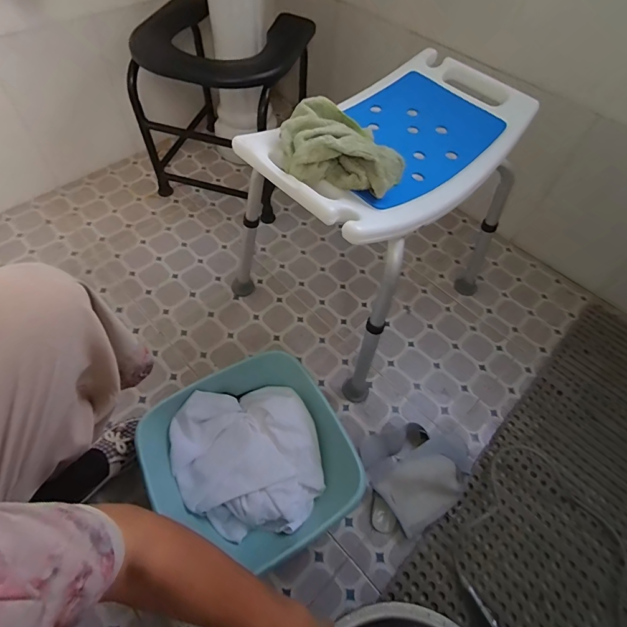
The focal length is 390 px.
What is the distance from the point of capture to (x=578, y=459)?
31.46 inches

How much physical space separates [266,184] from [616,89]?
77.5 cm

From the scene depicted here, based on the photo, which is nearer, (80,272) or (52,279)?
(52,279)

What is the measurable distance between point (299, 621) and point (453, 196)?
0.599 m

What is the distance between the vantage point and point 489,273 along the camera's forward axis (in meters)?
1.083

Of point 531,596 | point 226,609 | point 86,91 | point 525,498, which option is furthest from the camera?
point 86,91

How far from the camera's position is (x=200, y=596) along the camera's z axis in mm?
361

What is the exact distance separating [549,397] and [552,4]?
2.620ft

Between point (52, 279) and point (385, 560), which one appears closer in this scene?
point (52, 279)

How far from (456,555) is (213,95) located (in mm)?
1278

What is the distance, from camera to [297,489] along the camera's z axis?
2.316 feet

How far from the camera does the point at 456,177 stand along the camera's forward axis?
0.624 m

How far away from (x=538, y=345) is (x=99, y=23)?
1.357m

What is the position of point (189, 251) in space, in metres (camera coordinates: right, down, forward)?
(-0.328, -0.164, 1.018)

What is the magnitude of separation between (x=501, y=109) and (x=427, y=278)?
1.454 feet

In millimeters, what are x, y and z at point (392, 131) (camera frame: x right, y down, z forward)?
(139, -321, 675)

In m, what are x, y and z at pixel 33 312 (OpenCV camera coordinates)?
(-0.269, -0.001, 0.372)

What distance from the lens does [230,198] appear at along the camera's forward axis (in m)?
1.103

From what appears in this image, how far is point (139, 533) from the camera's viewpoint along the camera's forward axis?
34.3cm

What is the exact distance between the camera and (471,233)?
3.732 feet

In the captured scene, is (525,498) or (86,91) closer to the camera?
(525,498)

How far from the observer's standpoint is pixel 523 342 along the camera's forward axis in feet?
3.140

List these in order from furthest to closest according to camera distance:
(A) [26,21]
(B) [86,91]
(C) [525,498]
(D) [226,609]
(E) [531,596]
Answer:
(B) [86,91], (A) [26,21], (C) [525,498], (E) [531,596], (D) [226,609]
